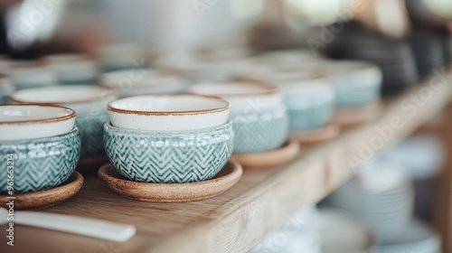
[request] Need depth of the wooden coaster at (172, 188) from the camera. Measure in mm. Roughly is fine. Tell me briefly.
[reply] Maybe 680 mm.
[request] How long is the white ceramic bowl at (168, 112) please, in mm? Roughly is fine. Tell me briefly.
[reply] About 102 mm, I think.
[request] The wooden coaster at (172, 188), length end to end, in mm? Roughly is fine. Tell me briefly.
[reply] 111 mm or so.
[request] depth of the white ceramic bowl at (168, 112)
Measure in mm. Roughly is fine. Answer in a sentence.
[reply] It's about 676 mm away.
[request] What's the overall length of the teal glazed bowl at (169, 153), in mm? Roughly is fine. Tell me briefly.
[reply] Around 105 mm long.
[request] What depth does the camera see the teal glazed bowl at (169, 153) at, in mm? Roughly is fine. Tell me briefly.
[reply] Estimated at 675 mm.
